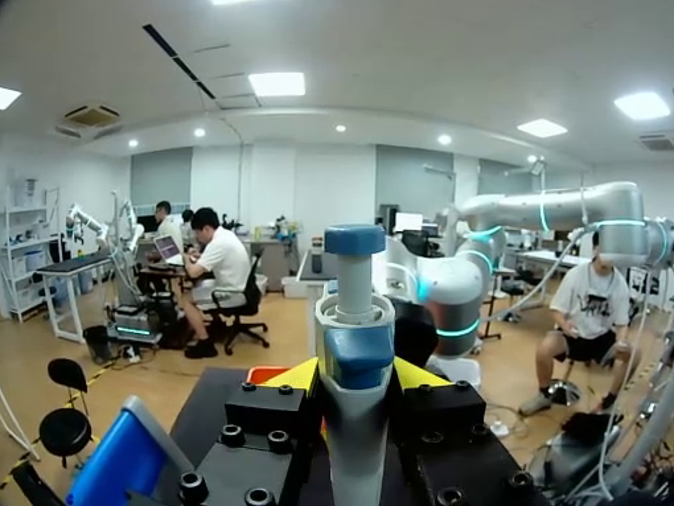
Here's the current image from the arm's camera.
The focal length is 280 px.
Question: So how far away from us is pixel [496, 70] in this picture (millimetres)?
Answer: 1950 millimetres.

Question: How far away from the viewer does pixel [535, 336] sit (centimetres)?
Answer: 240.7 centimetres.

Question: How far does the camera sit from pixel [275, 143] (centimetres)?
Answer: 481.1 centimetres.

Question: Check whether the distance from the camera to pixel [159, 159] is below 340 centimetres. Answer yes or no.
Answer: No.

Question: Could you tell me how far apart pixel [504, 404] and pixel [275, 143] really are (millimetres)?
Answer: 5073 millimetres.

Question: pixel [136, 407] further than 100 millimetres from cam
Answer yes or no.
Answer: Yes.

